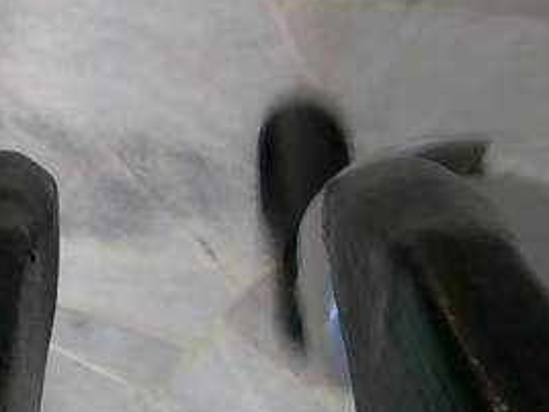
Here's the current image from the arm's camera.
Of the pair the spot at 513,101 and the spot at 357,380, the one farther out is the spot at 513,101.
Between the spot at 406,107 and the spot at 13,249, the more distant from the lens is the spot at 406,107.
The distance between the lens and the spot at 287,171 is 0.630 m.
Along the camera's viewing axis, the spot at 300,5 is 0.626 m out.
The photo places the spot at 353,62 at a depth of 0.633 m.
The spot at 287,171 and the spot at 300,5 sit about 0.125 m from each other.
